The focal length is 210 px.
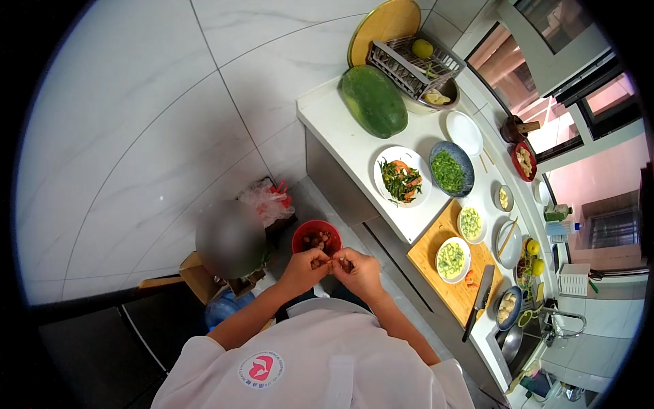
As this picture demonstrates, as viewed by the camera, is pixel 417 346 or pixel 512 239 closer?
pixel 417 346

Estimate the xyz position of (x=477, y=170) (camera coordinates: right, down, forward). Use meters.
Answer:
(0.601, -0.187, 0.728)

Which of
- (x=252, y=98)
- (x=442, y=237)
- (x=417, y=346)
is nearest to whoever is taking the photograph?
(x=417, y=346)

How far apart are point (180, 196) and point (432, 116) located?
96.1 centimetres

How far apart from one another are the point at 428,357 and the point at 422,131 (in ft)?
2.40

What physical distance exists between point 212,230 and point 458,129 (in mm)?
1286

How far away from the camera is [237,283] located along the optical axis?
120.7 cm

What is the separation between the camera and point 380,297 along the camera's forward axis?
1.293ft

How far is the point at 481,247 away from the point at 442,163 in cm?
35.3

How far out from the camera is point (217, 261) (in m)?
1.14

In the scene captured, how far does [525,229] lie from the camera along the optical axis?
2.390ft

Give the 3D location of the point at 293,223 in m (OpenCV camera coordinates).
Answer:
(-0.313, 0.065, 1.512)

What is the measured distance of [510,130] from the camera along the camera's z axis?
0.59 m

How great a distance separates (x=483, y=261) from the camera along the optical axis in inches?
25.56

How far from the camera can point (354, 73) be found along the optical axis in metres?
0.56

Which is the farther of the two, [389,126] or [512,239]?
[512,239]

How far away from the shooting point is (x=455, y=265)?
0.59 m

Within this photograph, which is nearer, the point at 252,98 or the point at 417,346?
the point at 417,346

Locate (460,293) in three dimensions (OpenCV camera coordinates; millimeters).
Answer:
(443, 284, 617)

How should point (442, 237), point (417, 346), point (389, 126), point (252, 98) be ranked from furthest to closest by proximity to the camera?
point (442, 237)
point (389, 126)
point (252, 98)
point (417, 346)

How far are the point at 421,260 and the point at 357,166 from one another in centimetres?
35.6

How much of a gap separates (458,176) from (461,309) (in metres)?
0.49

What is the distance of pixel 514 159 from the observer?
615 mm
